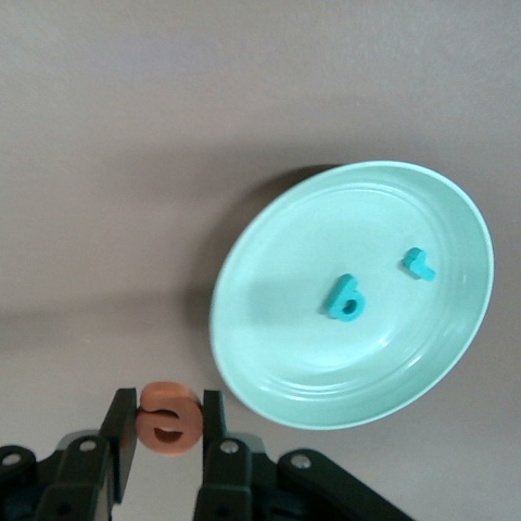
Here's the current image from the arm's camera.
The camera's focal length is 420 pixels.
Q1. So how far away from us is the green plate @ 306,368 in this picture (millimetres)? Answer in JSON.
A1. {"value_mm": 319}

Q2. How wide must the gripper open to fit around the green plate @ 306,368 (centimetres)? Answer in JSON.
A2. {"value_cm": 19.7}

